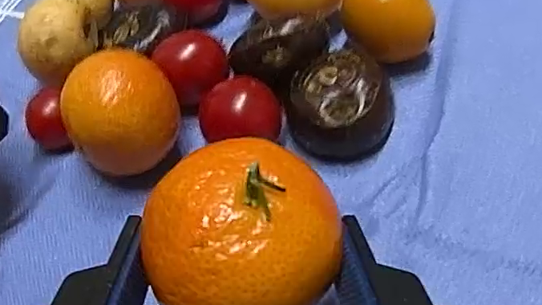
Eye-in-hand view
Prompt: In a photo editor, should I drag the speckled orange fruit located at (240, 232) left or right to bring it horizontally closer to the tangerine located at (119, 109)?
Response: Left

Prompt: With pixel x growing to the right, is the x of the speckled orange fruit located at (240, 232) minus the x of the tangerine located at (119, 109) negative or positive?
Response: Positive

Prompt: If the two objects were slid sideways until they lined up along the camera's line of sight, which would block the other from view, the speckled orange fruit located at (240, 232) or the tangerine located at (119, 109)?
Response: The speckled orange fruit

Prompt: If the tangerine located at (119, 109) and the speckled orange fruit located at (240, 232) were towed in a line straight toward the camera, would the tangerine located at (119, 109) be in front?
Response: No

